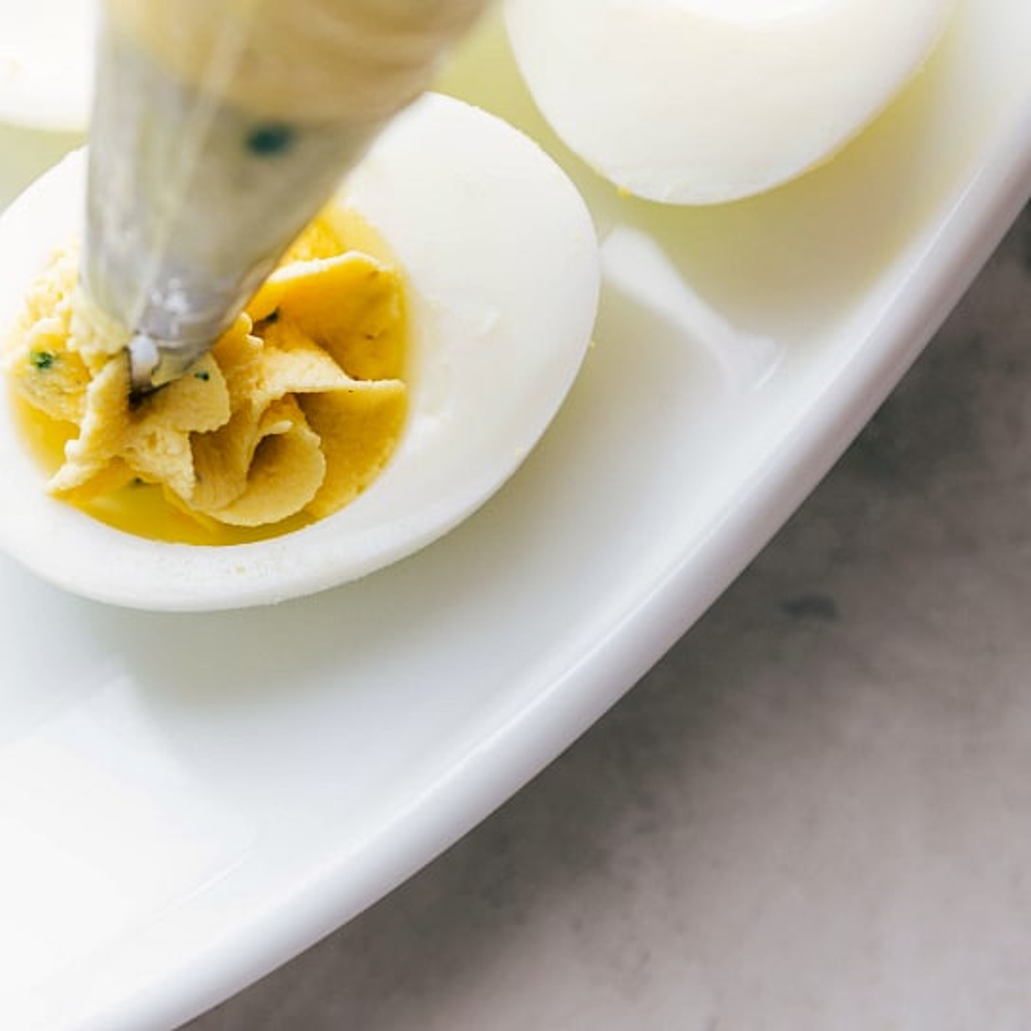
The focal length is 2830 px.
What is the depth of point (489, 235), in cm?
23.6
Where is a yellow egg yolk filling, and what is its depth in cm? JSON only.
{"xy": [235, 400], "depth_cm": 23.2}
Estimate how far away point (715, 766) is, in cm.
26.1
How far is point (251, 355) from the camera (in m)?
0.23
